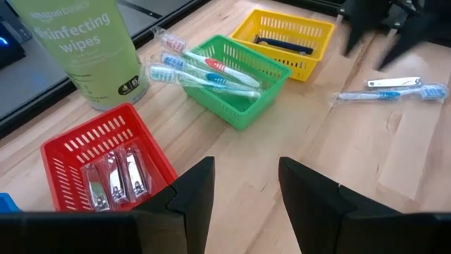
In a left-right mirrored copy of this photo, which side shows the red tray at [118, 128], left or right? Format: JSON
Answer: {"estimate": "right"}
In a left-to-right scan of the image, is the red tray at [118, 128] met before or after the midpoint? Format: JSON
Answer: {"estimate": "before"}
